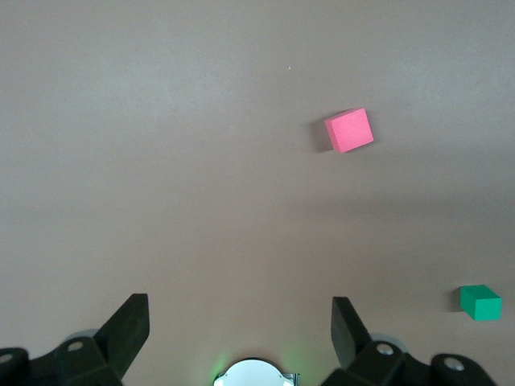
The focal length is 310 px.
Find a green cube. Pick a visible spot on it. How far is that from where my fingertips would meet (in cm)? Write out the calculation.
Where the fingertips would meet: pixel (240, 314), depth ≈ 16.4 cm
Green cube: pixel (479, 301), depth ≈ 61.3 cm
Ahead = object depth − fingertip depth = 61.3 − 16.4 = 44.9 cm
Right of the fingertips ≈ 44.6 cm
Down from the fingertips ≈ 14.7 cm
Total distance = √(ahead² + right² + down²) = √(44.9² + 44.6² + 14.7²) = 65.0 cm
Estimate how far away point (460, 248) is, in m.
0.64
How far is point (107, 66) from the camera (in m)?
0.57
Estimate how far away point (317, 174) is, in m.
0.61
